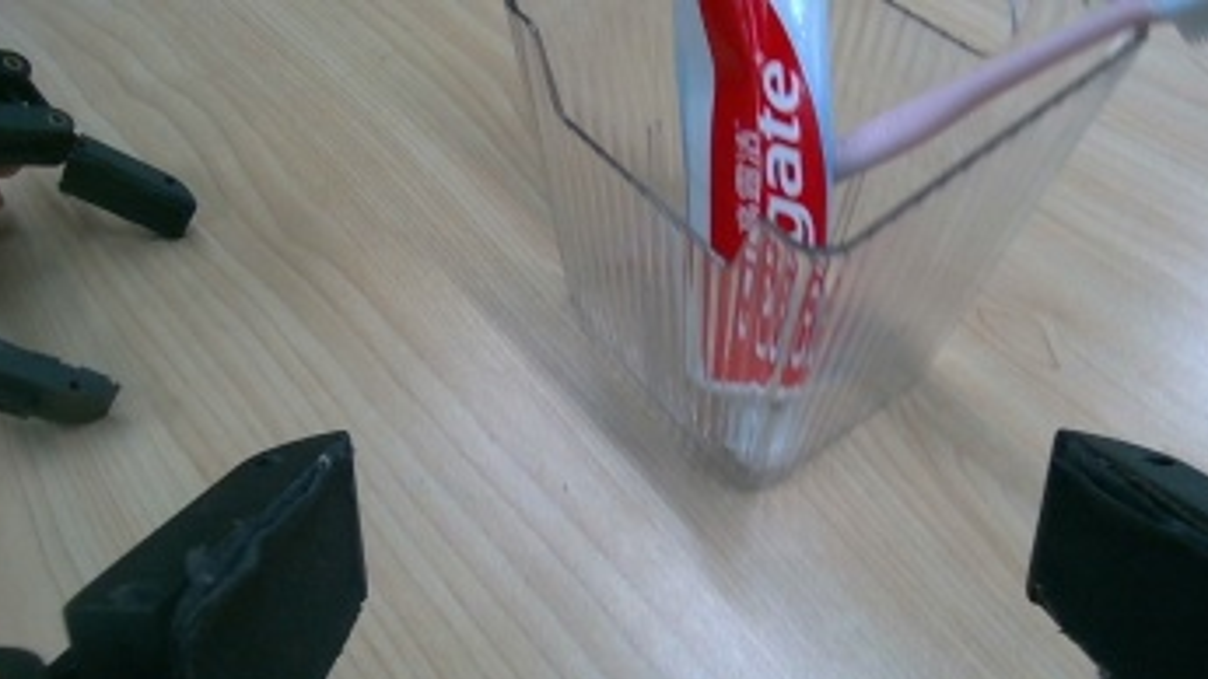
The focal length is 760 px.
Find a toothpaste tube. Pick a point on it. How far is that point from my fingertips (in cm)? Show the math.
Where the fingertips would meet: pixel (688, 478), depth ≈ 11.2 cm
Toothpaste tube: pixel (751, 43), depth ≈ 17.7 cm
Ahead = object depth - fingertip depth = 17.7 - 11.2 = 6.5 cm
Right of the fingertips ≈ 2.0 cm
Down from the fingertips ≈ -9.7 cm
Straight-line distance = √(ahead² + right² + down²) = √(6.5² + 2.0² + (-9.7)²) = 11.8 cm
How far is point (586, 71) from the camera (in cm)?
20.6
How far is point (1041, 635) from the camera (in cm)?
20.1
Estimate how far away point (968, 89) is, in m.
0.17
